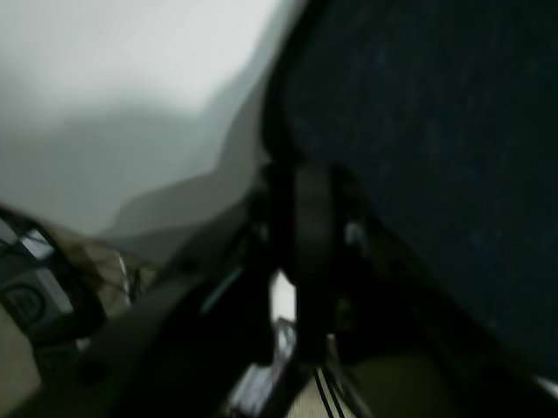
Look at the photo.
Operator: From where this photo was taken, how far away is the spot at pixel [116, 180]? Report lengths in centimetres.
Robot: 11.5 centimetres
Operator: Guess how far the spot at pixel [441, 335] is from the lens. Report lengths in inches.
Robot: 2.7 inches
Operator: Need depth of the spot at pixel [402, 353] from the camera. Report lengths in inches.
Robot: 2.9 inches
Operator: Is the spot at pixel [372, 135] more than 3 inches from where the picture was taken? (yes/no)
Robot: yes
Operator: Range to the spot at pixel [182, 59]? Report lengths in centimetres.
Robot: 11.5 centimetres
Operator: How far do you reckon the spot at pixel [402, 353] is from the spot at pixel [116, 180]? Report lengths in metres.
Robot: 0.077 metres
